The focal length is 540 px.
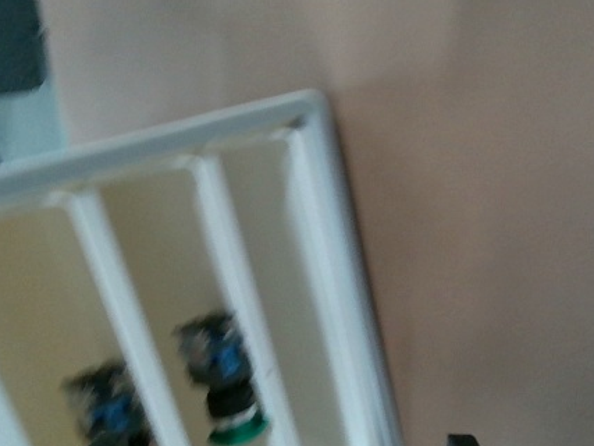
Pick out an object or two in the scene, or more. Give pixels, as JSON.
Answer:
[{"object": "drawers", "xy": [152, 337]}]

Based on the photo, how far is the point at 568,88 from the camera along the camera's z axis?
0.23m

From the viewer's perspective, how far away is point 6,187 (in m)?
0.22

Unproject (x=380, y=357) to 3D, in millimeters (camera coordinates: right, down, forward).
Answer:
(59, 94, 370)

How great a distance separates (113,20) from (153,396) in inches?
14.77

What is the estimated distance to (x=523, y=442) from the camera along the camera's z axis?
0.30 meters

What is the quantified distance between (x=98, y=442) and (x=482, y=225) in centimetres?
21.3

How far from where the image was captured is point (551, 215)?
0.25 meters

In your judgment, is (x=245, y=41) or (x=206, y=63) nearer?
(x=245, y=41)

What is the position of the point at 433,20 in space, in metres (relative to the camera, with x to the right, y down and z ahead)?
(0.068, -0.100, 0.270)

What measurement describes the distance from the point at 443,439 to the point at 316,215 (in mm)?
172

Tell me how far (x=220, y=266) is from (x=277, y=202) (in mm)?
61

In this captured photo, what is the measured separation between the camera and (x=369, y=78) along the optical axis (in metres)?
0.31

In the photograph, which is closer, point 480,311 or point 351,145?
point 480,311

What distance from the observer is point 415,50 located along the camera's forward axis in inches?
11.13

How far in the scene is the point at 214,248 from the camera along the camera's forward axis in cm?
30.6

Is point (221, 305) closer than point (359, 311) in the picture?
Yes

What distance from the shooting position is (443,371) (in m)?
0.33
